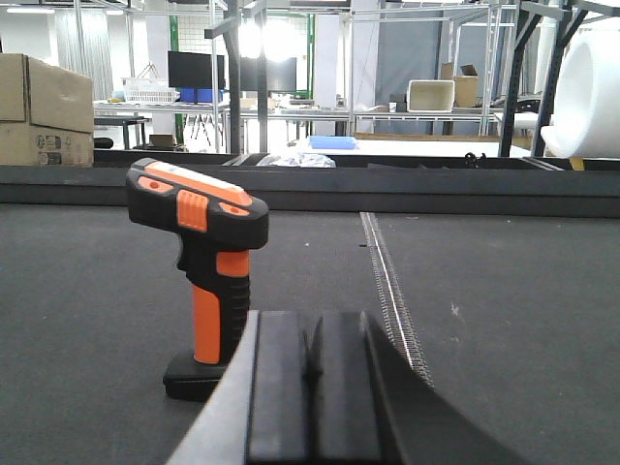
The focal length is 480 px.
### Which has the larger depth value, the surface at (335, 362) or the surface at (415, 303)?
The more distant is the surface at (415, 303).

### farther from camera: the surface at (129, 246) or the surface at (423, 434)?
The surface at (129, 246) is more distant.

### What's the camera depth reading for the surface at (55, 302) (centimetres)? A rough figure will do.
It's roughly 54 centimetres from the lens.

